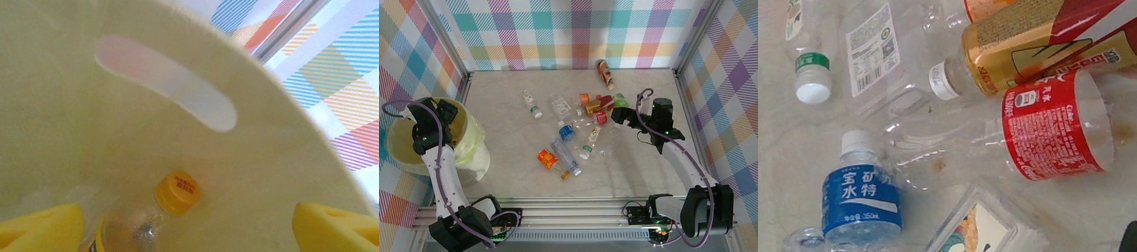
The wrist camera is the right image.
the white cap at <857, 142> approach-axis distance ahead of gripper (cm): 23.8
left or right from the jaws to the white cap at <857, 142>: left
